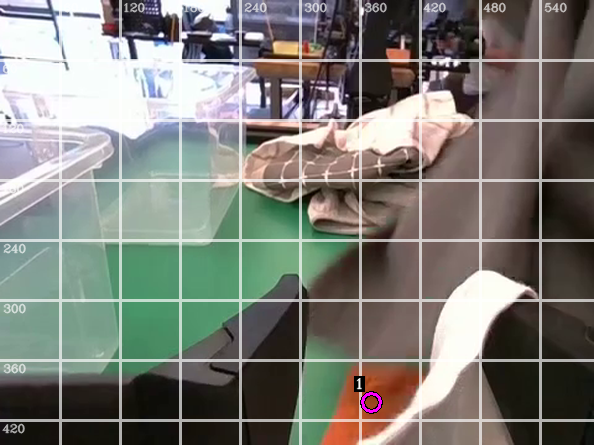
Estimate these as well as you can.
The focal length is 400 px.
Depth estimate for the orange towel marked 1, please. Approximately 0.255 m.
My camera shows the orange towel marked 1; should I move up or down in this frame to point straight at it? Down in the wrist-cam view.
